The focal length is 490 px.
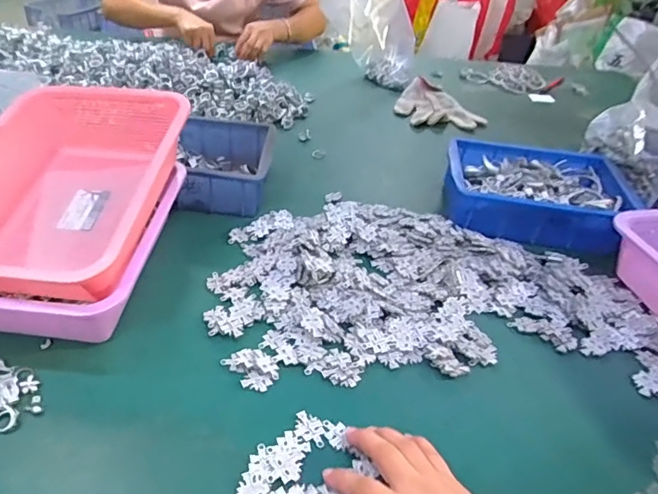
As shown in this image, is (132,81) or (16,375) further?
(132,81)

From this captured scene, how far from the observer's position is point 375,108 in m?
1.049

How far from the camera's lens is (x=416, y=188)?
83.3 centimetres

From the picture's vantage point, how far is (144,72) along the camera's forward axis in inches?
35.91

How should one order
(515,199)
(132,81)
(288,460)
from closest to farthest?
(288,460) < (515,199) < (132,81)

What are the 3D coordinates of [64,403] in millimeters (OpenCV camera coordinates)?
(-247, 146, 430)

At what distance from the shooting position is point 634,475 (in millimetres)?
466

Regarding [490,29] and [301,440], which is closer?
[301,440]

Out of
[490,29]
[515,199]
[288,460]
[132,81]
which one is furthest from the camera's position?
[490,29]

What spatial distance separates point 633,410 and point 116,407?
0.511 metres

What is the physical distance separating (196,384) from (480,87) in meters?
1.032

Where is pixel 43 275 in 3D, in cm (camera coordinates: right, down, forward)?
(-25.3, 2.5, 40.9)

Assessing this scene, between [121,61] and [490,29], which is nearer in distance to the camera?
[121,61]

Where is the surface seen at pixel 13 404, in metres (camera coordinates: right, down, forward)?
(-0.286, 0.142, 0.410)

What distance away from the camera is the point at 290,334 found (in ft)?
1.746

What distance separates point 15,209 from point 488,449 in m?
0.574

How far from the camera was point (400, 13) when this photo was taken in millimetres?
1115

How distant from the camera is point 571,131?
3.536 ft

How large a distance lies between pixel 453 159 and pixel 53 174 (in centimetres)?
55.9

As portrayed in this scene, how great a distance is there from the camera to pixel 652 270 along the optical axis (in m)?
0.613

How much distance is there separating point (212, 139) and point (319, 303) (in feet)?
1.231

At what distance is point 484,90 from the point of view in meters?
1.224

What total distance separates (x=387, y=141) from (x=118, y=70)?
52.6 centimetres
